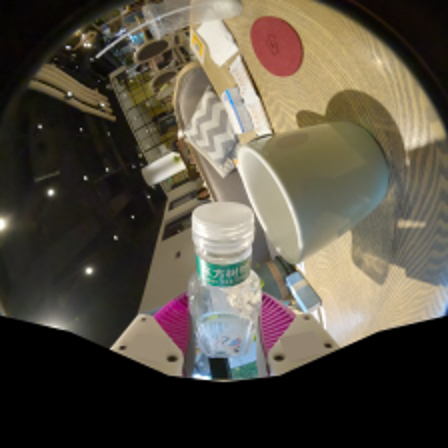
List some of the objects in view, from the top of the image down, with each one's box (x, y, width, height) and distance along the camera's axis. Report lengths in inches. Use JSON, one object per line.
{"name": "gray chair", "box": [174, 62, 96, 202], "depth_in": 29.9}
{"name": "chevron patterned cushion", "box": [184, 86, 54, 92], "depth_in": 37.6}
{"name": "white cup", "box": [238, 122, 152, 142], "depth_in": 2.9}

